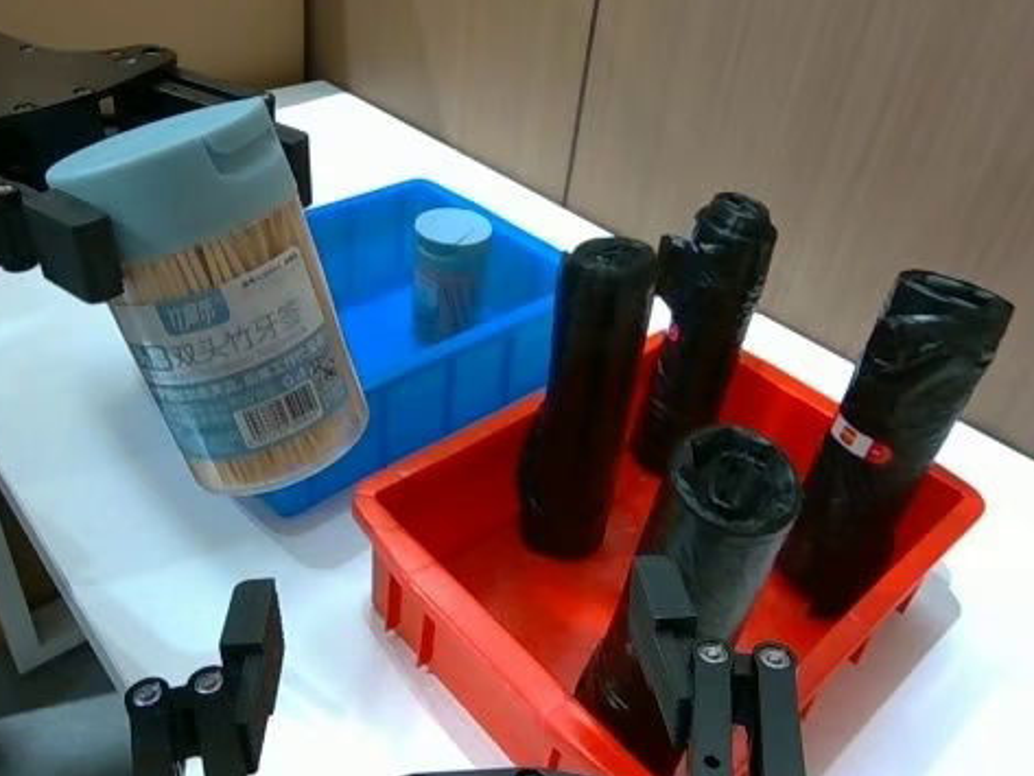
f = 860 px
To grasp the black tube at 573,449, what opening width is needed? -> 0.037 m
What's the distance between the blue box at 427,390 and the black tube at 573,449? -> 0.101 m
